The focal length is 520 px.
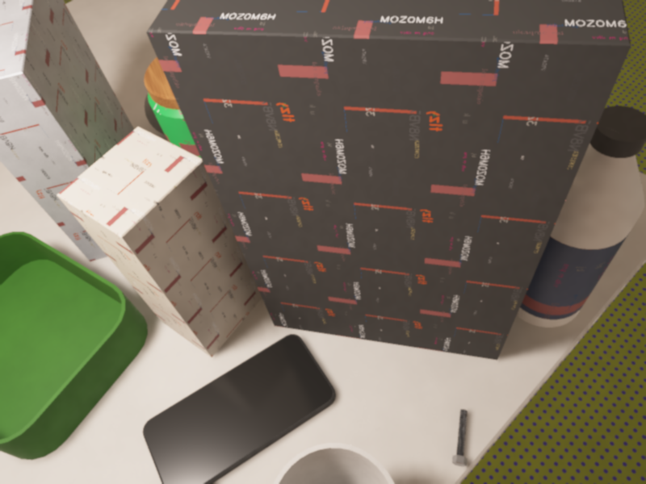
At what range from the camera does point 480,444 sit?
0.395 metres

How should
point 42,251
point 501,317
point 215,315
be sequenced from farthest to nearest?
1. point 42,251
2. point 215,315
3. point 501,317

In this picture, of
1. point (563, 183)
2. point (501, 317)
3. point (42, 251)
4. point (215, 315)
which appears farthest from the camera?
point (42, 251)

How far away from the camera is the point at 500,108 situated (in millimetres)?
222

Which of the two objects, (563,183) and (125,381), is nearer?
(563,183)

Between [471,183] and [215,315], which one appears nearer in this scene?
[471,183]

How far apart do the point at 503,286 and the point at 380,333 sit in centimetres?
13.0

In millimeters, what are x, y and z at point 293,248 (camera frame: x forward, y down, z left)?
(352, 4, 20)

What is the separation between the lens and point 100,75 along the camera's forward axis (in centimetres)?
55.5

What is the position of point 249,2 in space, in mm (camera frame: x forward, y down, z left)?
(231, -107, 33)

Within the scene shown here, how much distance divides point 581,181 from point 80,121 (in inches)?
15.81

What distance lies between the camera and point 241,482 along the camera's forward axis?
39.9cm

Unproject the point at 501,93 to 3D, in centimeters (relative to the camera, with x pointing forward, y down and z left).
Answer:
(21.5, -6.2, -7.4)

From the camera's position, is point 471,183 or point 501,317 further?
point 501,317

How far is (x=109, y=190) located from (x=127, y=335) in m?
0.167

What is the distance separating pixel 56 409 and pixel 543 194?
0.387m

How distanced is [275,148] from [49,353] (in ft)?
1.125

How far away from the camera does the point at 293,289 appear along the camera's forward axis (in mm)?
403

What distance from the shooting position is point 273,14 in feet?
0.734

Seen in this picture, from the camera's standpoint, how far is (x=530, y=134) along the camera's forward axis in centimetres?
22.9

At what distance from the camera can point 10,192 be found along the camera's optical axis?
2.008 feet

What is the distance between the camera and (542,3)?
0.676 feet

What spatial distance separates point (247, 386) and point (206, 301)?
0.082 metres
